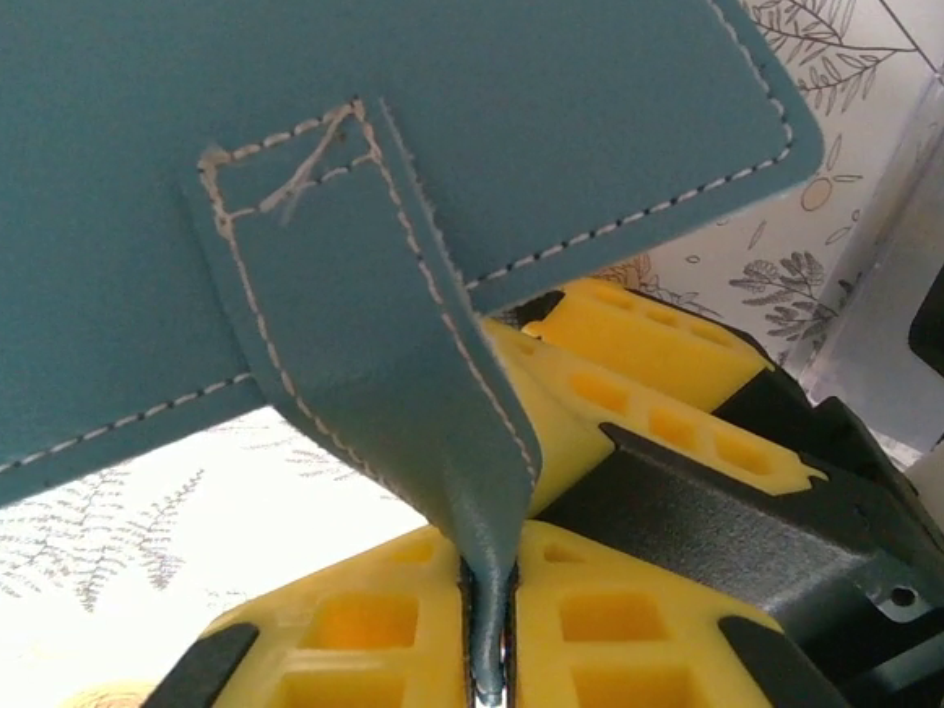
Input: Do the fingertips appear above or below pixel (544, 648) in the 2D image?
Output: Above
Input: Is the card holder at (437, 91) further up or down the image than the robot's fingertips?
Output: Up
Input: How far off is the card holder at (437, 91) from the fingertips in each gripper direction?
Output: Left 0.2 in / up 2.6 in / back 0.2 in
